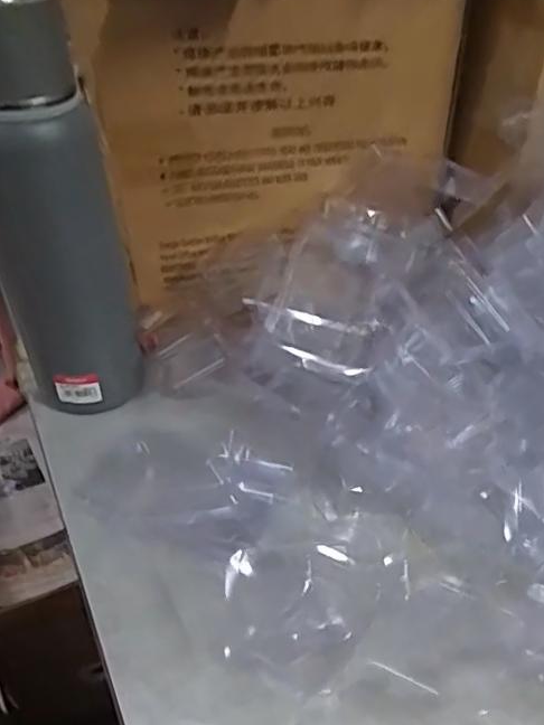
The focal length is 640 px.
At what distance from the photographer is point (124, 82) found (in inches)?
20.25

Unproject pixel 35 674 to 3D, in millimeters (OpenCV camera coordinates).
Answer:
(-360, 480, 958)

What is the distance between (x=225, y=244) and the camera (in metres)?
0.581

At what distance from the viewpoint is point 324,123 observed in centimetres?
55.7

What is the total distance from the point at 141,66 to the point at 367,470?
330 millimetres

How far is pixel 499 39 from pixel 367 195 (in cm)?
15.1

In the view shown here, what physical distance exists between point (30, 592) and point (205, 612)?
0.514m

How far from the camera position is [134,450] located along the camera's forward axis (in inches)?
19.32

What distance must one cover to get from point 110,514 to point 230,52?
1.102 feet

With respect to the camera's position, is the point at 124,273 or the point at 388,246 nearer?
the point at 388,246

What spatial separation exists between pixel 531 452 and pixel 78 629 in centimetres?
78.8

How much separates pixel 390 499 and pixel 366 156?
28.9cm

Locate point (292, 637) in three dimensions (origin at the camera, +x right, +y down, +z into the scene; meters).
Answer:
(0.013, 0.168, 0.370)

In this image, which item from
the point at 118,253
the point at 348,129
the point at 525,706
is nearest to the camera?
the point at 525,706

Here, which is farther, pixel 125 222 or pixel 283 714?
pixel 125 222

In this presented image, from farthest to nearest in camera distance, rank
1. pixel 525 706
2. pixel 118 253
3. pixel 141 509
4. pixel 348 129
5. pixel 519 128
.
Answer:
pixel 118 253 → pixel 348 129 → pixel 519 128 → pixel 141 509 → pixel 525 706

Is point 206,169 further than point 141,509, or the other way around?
point 206,169

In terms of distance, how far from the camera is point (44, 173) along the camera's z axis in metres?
0.488

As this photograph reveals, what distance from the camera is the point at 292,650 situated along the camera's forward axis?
36.3cm

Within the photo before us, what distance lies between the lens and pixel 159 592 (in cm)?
40.1

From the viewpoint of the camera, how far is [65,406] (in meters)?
0.542

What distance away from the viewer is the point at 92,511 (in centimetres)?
45.5

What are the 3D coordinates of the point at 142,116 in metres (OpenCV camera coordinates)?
(-0.091, -0.173, 0.520)
